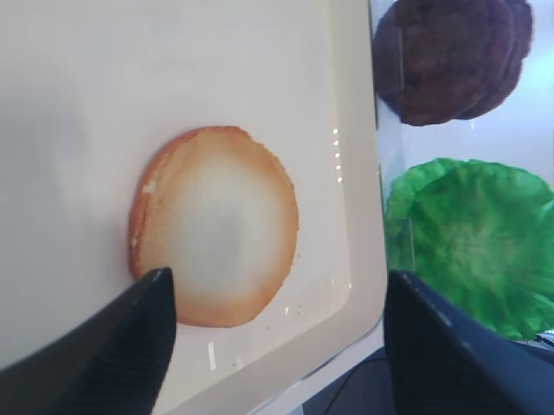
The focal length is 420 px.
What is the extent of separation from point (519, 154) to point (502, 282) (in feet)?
0.99

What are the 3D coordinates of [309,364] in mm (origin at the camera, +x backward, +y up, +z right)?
(-248, -102, 18)

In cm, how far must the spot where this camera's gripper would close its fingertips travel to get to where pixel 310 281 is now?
15.3

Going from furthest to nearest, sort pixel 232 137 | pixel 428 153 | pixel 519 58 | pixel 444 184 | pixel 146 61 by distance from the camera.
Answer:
pixel 428 153 → pixel 444 184 → pixel 519 58 → pixel 232 137 → pixel 146 61

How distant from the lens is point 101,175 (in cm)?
17.9

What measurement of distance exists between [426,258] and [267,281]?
0.14 meters

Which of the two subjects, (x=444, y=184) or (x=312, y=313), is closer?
(x=312, y=313)

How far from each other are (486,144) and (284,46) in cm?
30.4

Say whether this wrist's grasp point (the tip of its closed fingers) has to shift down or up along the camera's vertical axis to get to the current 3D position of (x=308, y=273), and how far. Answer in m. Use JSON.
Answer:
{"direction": "down", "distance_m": 0.026}

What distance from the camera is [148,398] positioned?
10.2cm

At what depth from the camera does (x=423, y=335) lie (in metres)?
0.10

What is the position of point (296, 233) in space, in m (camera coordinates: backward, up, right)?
(-0.245, -0.025, 0.010)

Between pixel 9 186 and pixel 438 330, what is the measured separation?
0.497 feet

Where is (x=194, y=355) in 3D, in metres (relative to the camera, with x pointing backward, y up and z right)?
(-0.214, -0.084, -0.042)

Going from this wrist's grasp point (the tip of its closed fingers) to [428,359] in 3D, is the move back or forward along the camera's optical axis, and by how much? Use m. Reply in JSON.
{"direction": "back", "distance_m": 0.027}

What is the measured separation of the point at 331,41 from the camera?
0.878 feet

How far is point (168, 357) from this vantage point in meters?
0.12

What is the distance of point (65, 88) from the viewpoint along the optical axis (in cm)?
16.7

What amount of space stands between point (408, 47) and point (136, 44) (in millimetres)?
171

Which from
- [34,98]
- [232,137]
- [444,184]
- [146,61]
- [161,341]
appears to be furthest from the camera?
[444,184]

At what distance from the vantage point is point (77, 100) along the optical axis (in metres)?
0.17

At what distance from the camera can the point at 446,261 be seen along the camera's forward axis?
0.30 metres

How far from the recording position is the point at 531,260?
10.48 inches

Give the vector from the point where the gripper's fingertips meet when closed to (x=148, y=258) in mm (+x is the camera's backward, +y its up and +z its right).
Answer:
(-63, -2, -57)

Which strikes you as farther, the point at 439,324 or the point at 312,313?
the point at 312,313

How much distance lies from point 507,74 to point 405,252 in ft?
0.43

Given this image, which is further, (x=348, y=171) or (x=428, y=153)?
(x=428, y=153)
